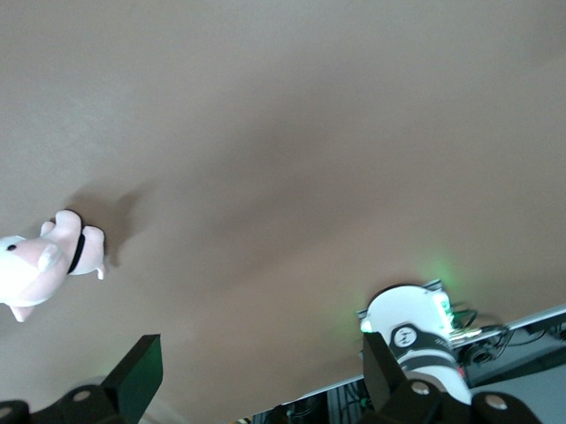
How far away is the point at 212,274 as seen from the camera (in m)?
0.696

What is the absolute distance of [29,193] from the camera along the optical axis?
0.608 metres

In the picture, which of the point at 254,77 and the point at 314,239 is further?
the point at 314,239

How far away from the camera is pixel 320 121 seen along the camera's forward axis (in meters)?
0.530

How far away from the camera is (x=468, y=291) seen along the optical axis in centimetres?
70.3

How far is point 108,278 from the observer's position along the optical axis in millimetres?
710

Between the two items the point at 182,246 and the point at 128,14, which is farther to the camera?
the point at 182,246

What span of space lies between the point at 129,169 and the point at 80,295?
0.347 metres

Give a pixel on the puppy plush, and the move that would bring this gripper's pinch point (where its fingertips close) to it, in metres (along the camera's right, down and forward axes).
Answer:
(40,265), offset (-0.360, 0.019, 0.349)

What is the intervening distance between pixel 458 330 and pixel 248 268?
1.501ft

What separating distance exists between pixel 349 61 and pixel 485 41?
0.610 ft

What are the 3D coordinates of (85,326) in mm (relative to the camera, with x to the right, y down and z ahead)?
(-464, 263, 788)

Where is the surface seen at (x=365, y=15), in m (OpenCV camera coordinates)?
(0.108, -0.266, 0.455)

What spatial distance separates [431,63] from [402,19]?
0.239 ft

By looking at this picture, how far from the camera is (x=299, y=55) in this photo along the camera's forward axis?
1.584ft

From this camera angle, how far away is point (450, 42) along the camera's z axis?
470 mm

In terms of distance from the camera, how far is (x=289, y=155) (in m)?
0.560
